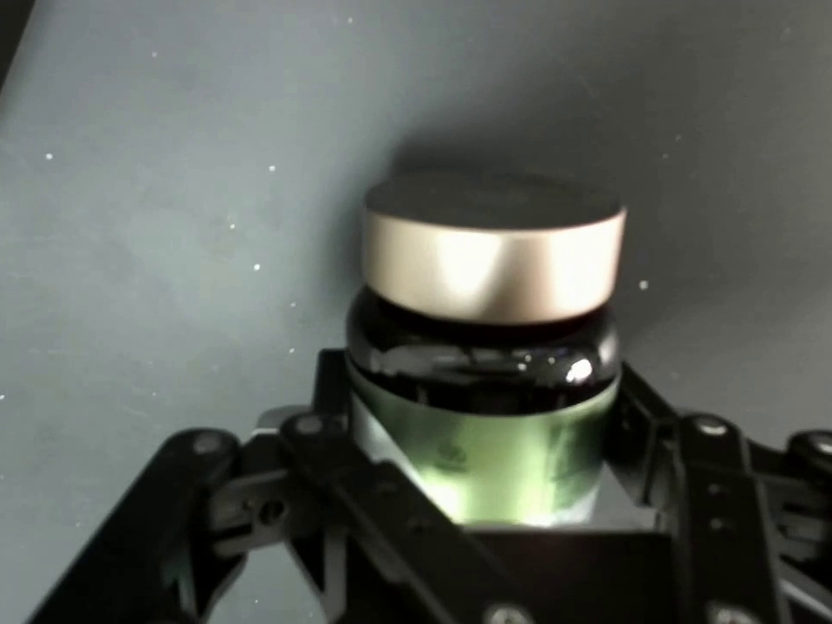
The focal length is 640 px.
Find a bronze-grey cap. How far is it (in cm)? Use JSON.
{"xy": [493, 245], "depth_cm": 12.3}
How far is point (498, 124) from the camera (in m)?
0.172
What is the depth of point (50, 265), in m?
0.201
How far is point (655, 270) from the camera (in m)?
0.185
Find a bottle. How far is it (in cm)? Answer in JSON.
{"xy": [481, 339], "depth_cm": 13.3}
